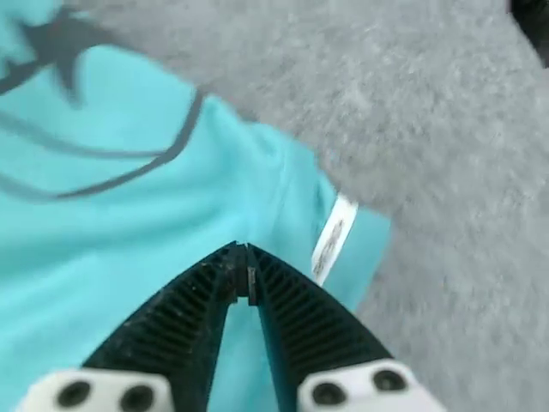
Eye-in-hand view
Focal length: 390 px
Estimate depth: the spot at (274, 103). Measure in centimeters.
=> 16.3 centimeters
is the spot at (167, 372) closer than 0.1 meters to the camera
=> Yes
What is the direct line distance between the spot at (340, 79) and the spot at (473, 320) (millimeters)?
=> 159 millimeters
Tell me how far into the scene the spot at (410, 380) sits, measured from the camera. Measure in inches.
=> 3.0 inches
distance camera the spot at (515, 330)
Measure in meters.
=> 0.237 meters
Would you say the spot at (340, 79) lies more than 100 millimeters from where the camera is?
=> Yes
